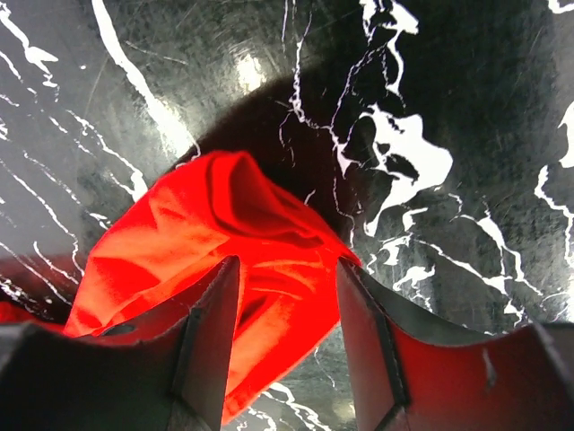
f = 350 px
What is the distance between the camera and pixel 246,21? In mm, please. Use a full sentence. -> From the lens, pixel 246,21 is about 111 millimetres away.
Depth ordering question: pixel 201,400 in front of pixel 39,205 relative to the camera? Write 1 for yes and 0 for no. -> 1
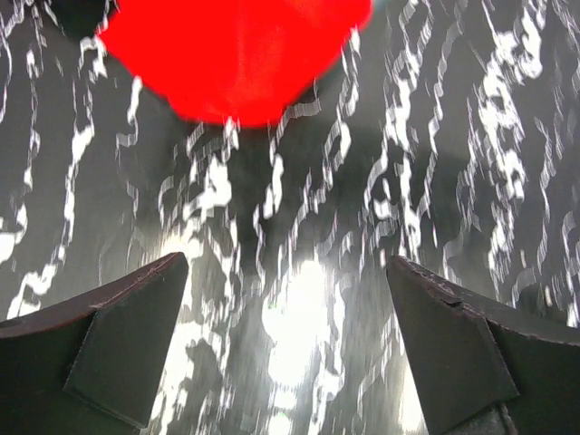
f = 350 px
What is the distance between the camera and pixel 177,98? In mm, please. Use a full sentence. -> From the lens, pixel 177,98 is about 305 millimetres away.
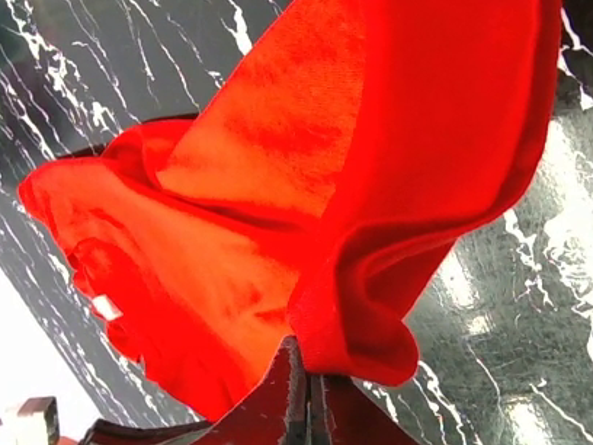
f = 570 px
What is the distance between the camera and pixel 162,12? In mm, please. Use a full sentence. -> From the lens, pixel 162,12 is about 360 millimetres away.
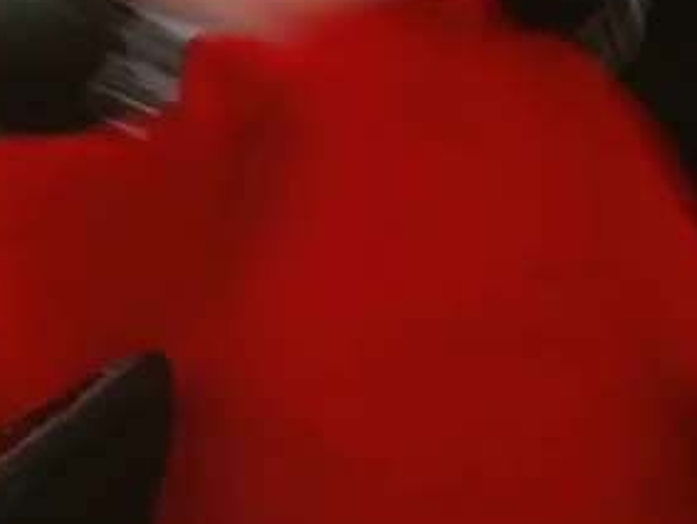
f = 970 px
What is the distance between the camera and pixel 376,85? In mm, please. Use a full sentence. -> From the lens, pixel 376,85 is about 183 millimetres away.
